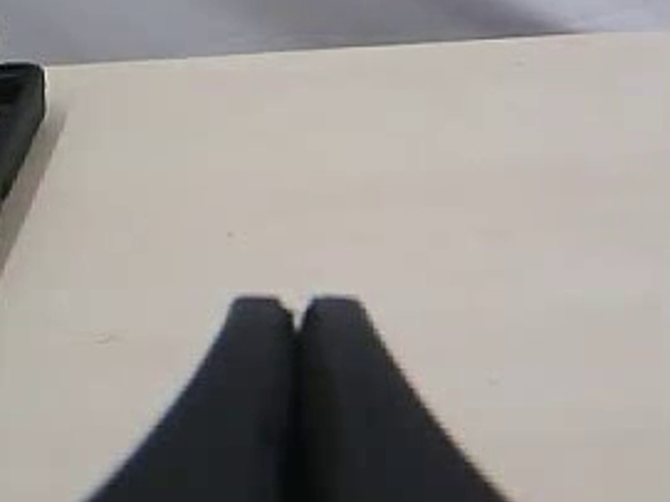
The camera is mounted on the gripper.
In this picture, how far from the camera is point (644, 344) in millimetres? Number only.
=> 442
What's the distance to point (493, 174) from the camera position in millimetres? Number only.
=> 546
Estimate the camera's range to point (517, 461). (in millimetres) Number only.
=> 401
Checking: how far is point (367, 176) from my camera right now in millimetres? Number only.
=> 554
